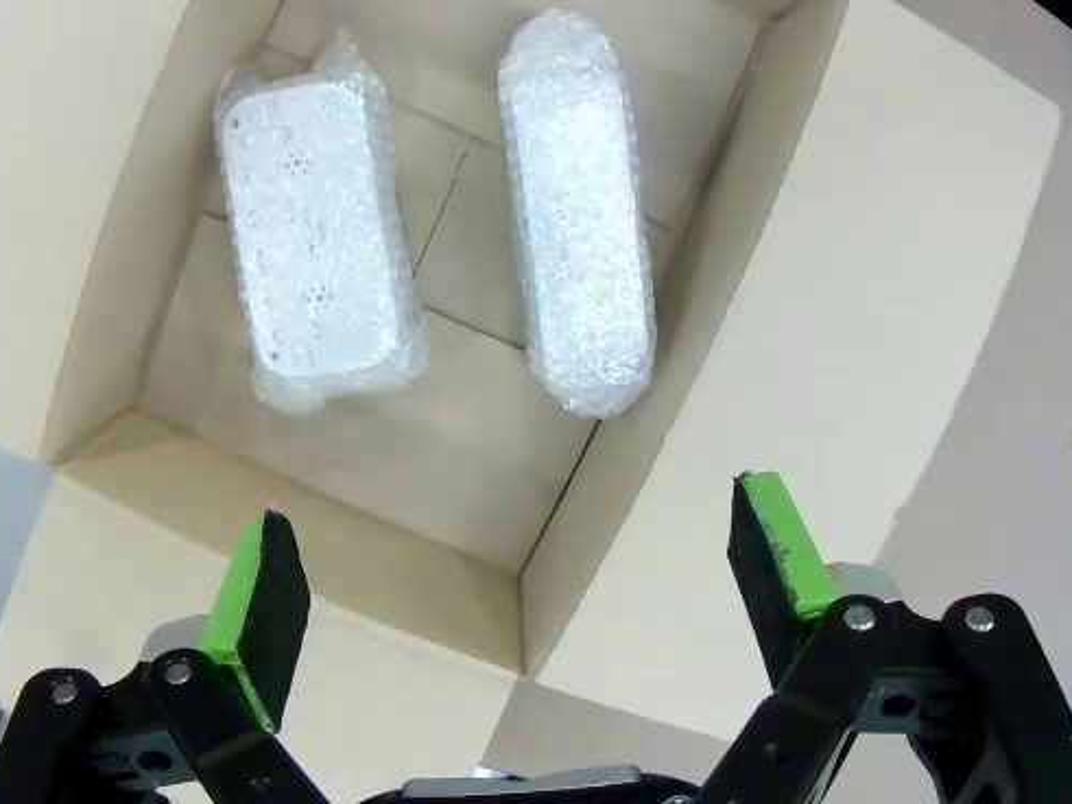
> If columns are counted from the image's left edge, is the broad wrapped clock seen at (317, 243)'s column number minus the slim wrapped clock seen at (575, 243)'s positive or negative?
Negative
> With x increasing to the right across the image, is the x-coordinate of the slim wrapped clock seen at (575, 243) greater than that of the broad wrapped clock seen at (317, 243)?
Yes
